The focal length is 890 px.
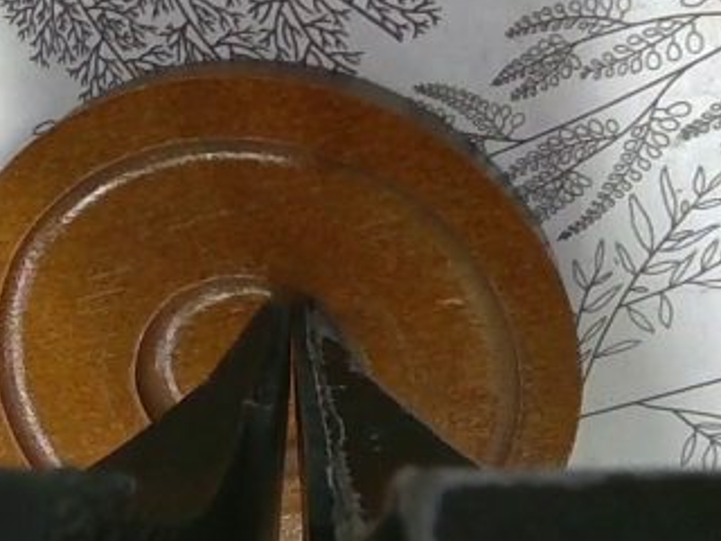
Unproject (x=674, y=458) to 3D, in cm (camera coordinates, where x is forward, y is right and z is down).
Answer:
(16.5, 5.6, 3.4)

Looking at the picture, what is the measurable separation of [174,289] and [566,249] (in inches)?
2.57

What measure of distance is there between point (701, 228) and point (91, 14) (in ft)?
0.341

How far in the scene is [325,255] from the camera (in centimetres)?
14.4

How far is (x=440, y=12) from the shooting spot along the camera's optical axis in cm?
13.3

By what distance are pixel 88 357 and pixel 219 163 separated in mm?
42

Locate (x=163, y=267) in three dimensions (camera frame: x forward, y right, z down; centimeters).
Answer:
(14.4, -3.3, -0.1)

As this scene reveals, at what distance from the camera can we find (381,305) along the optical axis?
0.148m

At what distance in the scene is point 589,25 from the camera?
0.133 m

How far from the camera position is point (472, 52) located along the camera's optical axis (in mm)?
135

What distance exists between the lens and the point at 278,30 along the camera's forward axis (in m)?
0.135

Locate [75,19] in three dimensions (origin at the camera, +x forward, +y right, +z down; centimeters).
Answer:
(13.6, -4.6, -4.0)

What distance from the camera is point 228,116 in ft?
0.440

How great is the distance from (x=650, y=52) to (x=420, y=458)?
0.264 feet

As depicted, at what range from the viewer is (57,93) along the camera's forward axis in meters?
0.141

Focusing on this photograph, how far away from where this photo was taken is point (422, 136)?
5.32 inches

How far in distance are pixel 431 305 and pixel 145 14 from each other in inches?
2.59
